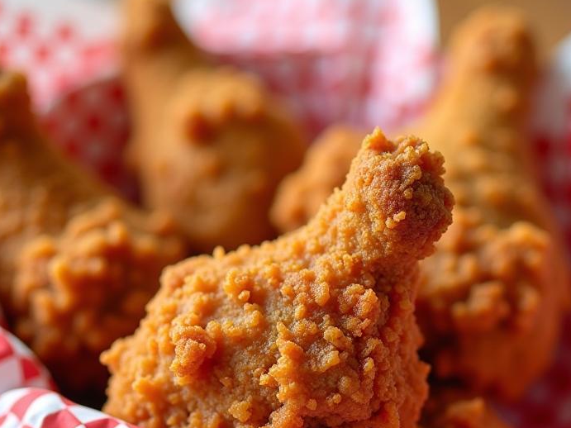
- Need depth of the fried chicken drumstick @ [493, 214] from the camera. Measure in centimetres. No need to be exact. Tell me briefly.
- The fried chicken drumstick @ [493, 214] is at a depth of 43 cm.
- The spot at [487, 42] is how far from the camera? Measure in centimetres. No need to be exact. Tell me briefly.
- The spot at [487, 42] lies at roughly 49 cm from the camera.
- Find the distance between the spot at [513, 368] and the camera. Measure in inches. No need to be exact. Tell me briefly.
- In camera coordinates, the spot at [513, 368] has a depth of 17 in.
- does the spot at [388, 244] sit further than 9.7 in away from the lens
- yep
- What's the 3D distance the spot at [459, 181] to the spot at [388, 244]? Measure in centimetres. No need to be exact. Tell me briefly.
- The Euclidean distance from the spot at [459, 181] to the spot at [388, 244] measures 10 cm.
